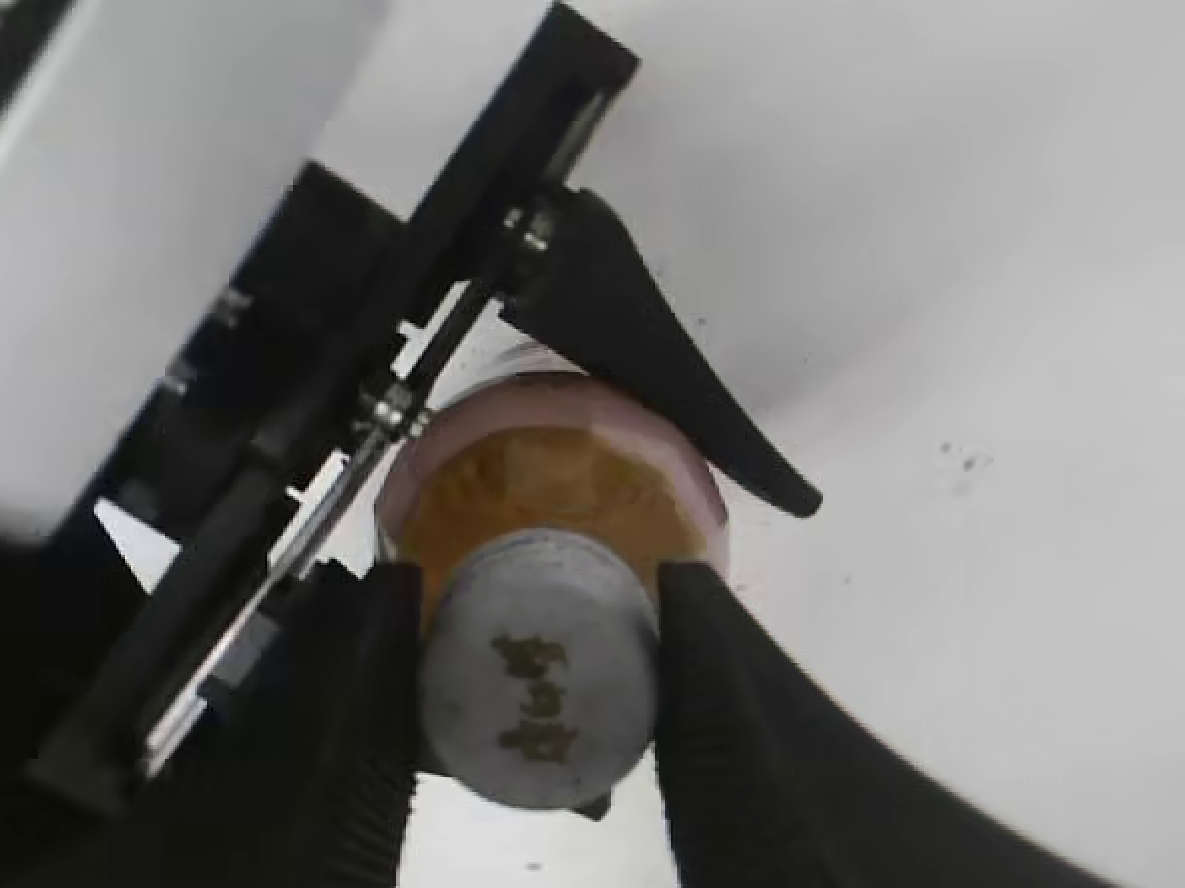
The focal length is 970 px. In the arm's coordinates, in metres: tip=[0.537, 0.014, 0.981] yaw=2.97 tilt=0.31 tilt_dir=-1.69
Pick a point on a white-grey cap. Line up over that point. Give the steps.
White-grey cap: at (538, 669)
Going straight down, the gripper lands at: (543, 641)
Gap right in the image ≈ -0.001 m
Gap up in the image ≈ 0.002 m
Image right, in the arm's axes = (cos(yaw), sin(yaw)) = (cos(2.97), sin(2.97)) = (-0.985, 0.171)
Image up, in the arm's axes = (-sin(yaw), cos(yaw)) = (-0.171, -0.985)
Move = gap right × image right + gap up × image up = -0.001 × (-0.985, 0.171) + 0.002 × (-0.171, -0.985) = (0.001, -0.002) m
Target = tip + move = (0.537, 0.014) + (0.001, -0.002) = (0.538, 0.012) m
Distance to move = √(0.001² + (-0.002)²) = 0.002 m
Lined up before moving (within 0.02 m)? 0.002 < 0.02, so yes
